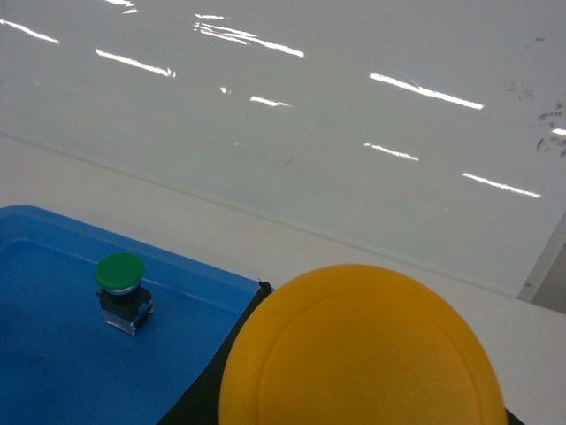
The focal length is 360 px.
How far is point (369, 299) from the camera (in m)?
0.07
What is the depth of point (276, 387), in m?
0.06
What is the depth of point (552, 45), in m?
0.39
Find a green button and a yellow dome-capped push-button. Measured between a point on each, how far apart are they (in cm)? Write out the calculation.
Green button: pixel (118, 272), depth: about 28.7 cm
Yellow dome-capped push-button: pixel (352, 344), depth: about 6.5 cm
Difference across the image: about 14.8 cm
Depth difference = 28.7 - 6.5 = 22.2 cm
Distance = sqrt(difference across the image^2 + depth difference^2) = sqrt(14.8^2 + 22.2^2) = 26.7 cm
